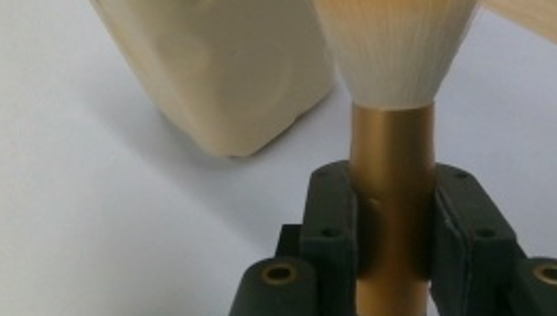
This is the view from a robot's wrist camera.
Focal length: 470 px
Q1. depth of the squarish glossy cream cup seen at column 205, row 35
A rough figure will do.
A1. 166 millimetres

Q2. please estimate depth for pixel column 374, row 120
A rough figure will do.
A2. 79 millimetres

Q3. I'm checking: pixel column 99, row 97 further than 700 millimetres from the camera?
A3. nope

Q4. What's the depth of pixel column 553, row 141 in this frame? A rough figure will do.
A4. 211 millimetres

